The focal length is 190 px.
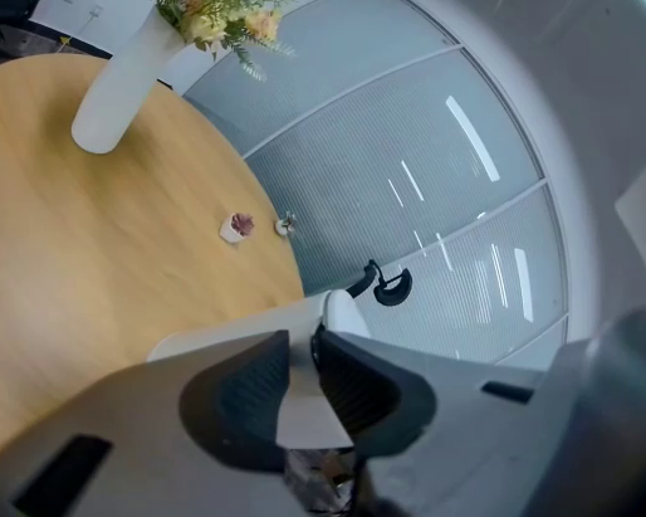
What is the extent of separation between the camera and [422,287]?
43.43 inches

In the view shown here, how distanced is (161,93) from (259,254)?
58.1cm

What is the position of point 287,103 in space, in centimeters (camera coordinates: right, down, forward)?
(-22.5, -103.3, 100.9)

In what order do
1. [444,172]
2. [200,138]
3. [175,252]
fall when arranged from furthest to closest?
[444,172] > [200,138] > [175,252]

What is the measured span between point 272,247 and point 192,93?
175.6 centimetres

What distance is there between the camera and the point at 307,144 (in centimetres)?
105.1

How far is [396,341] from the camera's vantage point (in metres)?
1.198

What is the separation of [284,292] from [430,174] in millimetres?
1029

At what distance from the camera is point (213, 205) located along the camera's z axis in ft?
1.378

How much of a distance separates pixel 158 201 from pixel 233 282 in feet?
0.746

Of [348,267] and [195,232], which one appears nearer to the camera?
[195,232]

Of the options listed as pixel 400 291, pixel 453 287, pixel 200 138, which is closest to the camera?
pixel 200 138

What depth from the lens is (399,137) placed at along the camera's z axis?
95.5 cm

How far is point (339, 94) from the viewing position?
944mm

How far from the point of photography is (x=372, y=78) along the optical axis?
88.5 cm

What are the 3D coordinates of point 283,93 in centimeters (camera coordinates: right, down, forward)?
(-25.3, -112.2, 99.5)

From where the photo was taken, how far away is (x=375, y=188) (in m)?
1.046

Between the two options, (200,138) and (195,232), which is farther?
(200,138)

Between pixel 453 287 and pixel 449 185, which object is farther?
pixel 453 287

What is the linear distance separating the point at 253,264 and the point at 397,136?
1.075 m

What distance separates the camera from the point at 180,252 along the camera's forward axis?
11.34 inches

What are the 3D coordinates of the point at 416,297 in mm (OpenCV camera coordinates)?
(577, 247, 1121)

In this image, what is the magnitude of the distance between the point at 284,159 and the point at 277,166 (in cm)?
7.0
